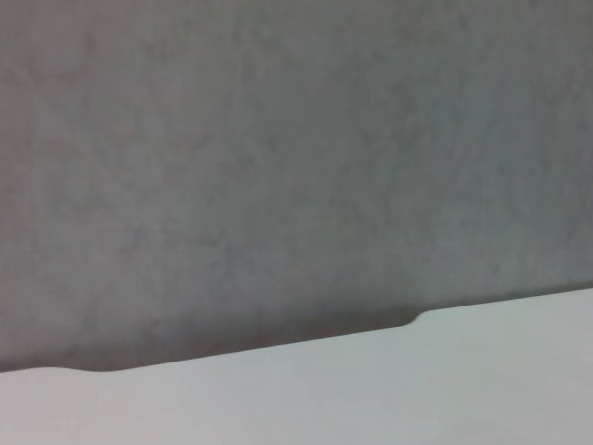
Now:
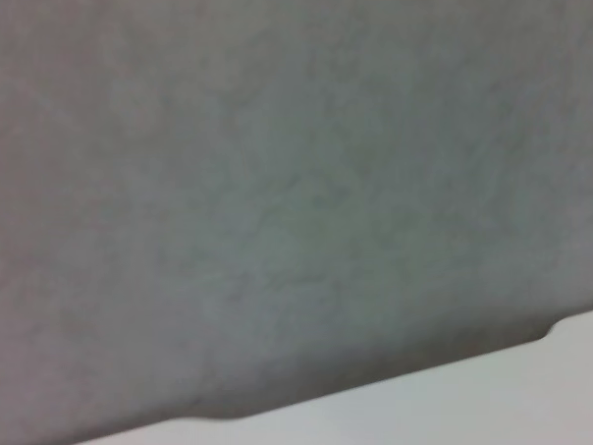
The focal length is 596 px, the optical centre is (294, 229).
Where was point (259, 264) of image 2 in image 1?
[153, 221]
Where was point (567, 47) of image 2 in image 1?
[457, 63]
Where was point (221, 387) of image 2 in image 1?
[99, 340]
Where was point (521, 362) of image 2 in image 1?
[387, 342]
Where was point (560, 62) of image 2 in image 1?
[449, 75]
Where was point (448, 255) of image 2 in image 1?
[334, 238]
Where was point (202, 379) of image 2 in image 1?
[81, 330]
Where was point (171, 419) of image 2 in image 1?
[42, 367]
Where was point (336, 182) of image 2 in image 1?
[237, 151]
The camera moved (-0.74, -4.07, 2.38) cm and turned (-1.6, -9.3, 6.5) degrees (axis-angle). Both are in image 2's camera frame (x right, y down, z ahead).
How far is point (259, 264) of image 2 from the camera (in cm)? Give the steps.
Same point in image 1: (153, 221)
Lens distortion: small
Corrected for the turn = (153, 221) rotated by (1.6, 9.3, -6.5) degrees = (251, 215)
Shift in y = 215 - 264 = -49 px
Pixels from centre = 215 - 229 = -14 px
Depth = (focal length * move down - pixels from centre * move ahead) / shift = (596 * (-4.07) - (-14) * 2.38) / (-49) = (-2425.72 - (-33.32)) / (-49) = -2392.4 / (-49) = 48.8 cm
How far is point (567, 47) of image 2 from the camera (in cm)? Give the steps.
Same point in image 1: (457, 63)
Lens distortion: small
Corrected for the turn = (457, 63) rotated by (1.6, 9.3, -6.5) degrees = (546, 10)
Shift in y = 10 - 47 = -37 px
Pixels from centre = 10 - 229 = -219 px
Depth = (focal length * move down - pixels from centre * move ahead) / shift = (596 * (-4.07) - (-219) * 2.38) / (-37) = (-2425.72 - (-521.22)) / (-37) = -1904.5 / (-37) = 51.5 cm
